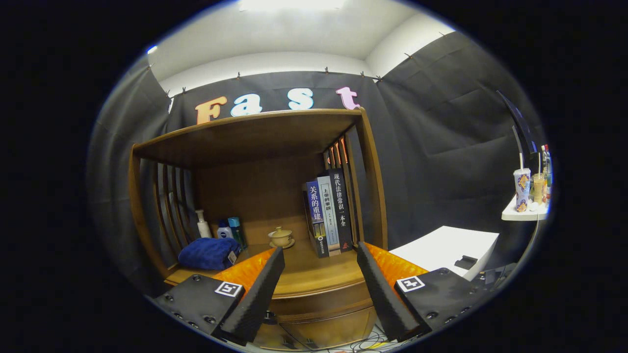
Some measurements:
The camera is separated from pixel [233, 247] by 0.452 m.
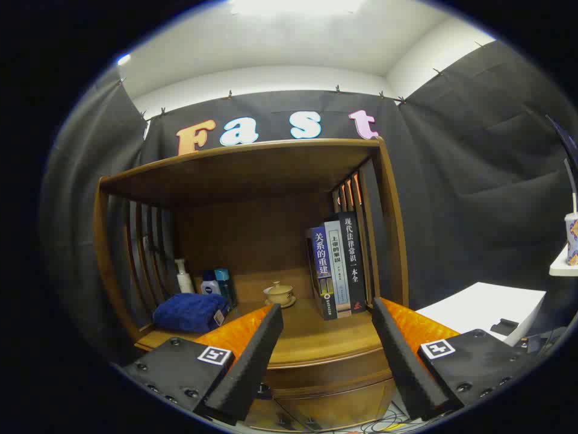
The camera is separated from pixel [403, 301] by 0.273 m.
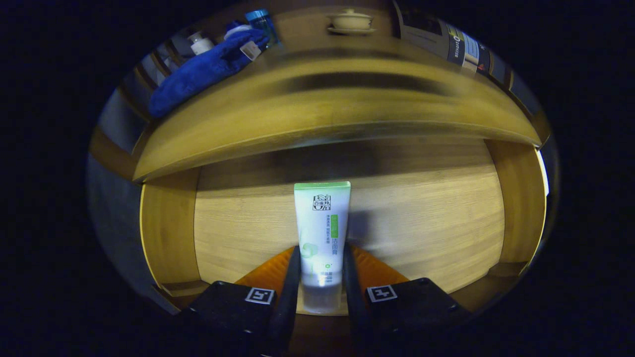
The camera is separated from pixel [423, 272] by 0.149 m.
